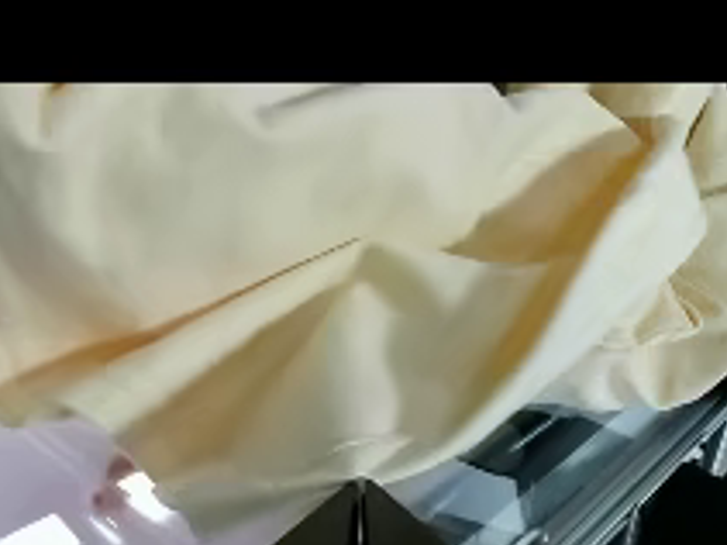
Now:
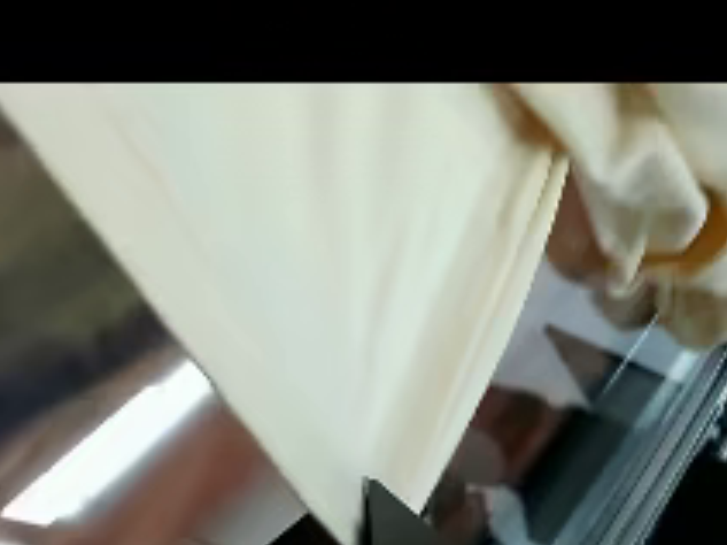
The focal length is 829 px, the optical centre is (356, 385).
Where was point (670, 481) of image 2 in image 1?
[665, 466]
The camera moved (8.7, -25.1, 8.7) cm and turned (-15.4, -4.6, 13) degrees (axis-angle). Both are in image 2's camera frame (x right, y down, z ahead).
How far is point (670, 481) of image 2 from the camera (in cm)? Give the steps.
Same point in image 1: (665, 466)
Lens distortion: small
Without the rotation = (665, 466) rotated by (15.4, 4.6, -13) degrees = (736, 158)
Disparity in y = 158 - 481 = -323 px
Pixels from centre = 158 - 385 = -227 px
Depth = (focal length × move down - pixels from centre × move ahead) / disparity = (829 × (-25.1) - (-227) × 8.7) / (-323) = (-20807.9 - (-1974.9)) / (-323) = -18833 / (-323) = 58.3 cm
